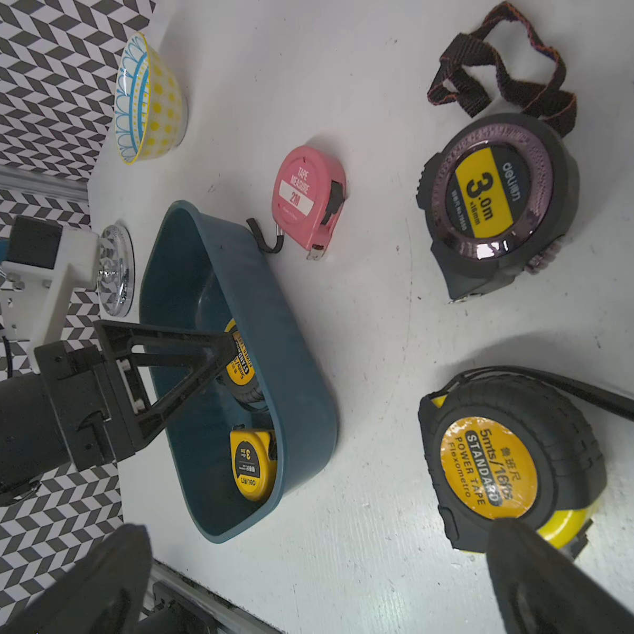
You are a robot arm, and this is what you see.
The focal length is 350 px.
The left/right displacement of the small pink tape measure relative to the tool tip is 8 millimeters right.
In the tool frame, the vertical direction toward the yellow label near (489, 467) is down.
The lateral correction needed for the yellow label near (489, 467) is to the right.
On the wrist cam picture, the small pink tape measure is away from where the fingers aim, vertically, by 61 millimeters up.
